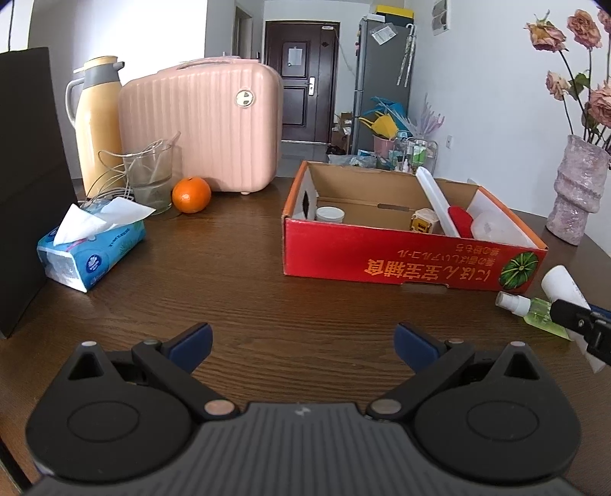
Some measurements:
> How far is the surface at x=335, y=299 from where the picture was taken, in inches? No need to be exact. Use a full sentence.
Measured from the camera, the surface at x=335, y=299 is 11 in away.
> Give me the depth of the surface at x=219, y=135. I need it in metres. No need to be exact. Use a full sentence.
The surface at x=219, y=135 has a depth from the camera of 0.43 m.
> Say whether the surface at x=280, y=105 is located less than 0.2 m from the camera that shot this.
nope
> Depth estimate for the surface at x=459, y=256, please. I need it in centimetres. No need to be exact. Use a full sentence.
Relative to the camera, the surface at x=459, y=256 sits at a depth of 28 cm.
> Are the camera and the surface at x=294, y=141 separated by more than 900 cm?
nope
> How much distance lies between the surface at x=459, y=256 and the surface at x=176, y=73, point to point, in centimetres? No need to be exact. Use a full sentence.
From the surface at x=459, y=256 to the surface at x=176, y=73 it is 50 cm.
